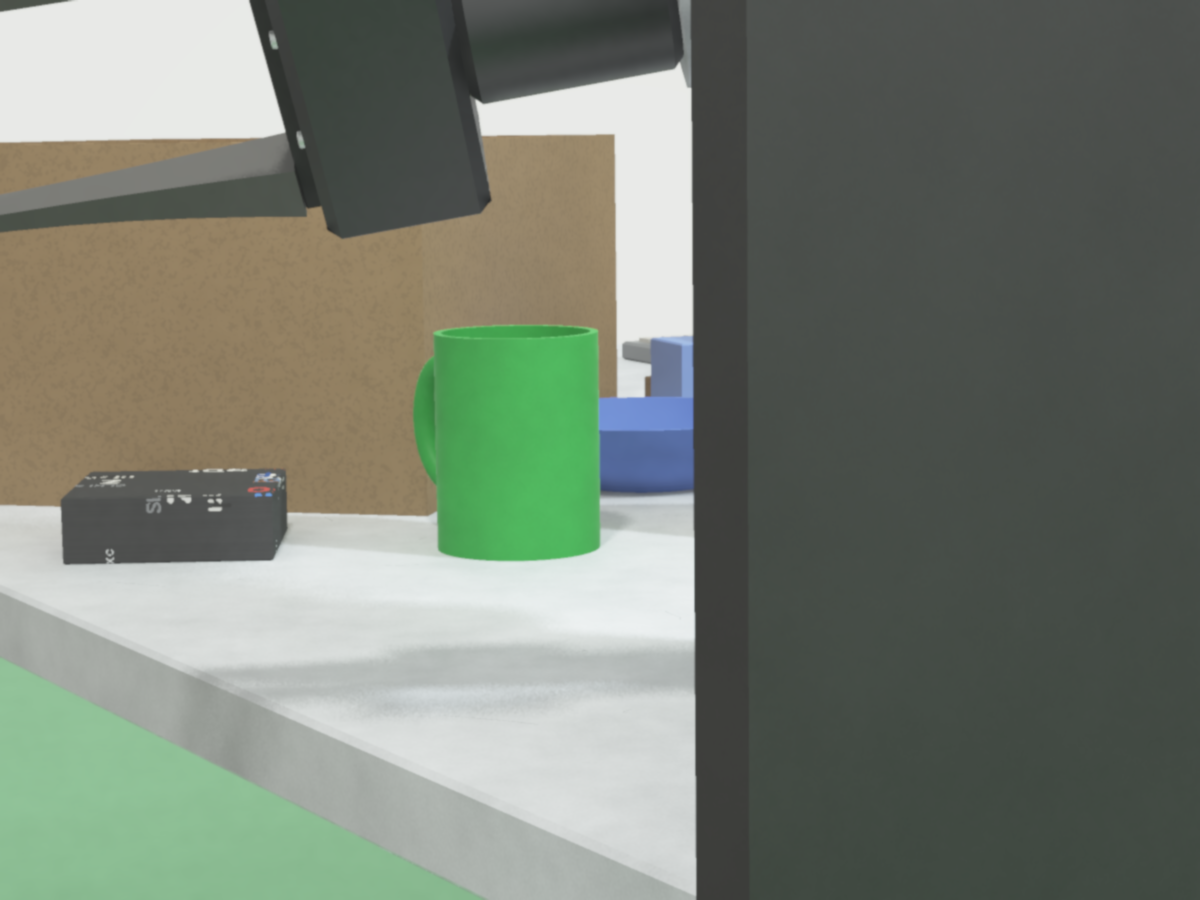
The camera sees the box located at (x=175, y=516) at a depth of 99.6 centimetres.
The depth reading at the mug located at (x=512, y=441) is 98.6 centimetres.
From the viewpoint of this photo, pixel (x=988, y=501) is 56.0 centimetres away.
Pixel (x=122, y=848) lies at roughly 276.0 centimetres from the camera.
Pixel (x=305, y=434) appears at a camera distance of 111.7 centimetres.
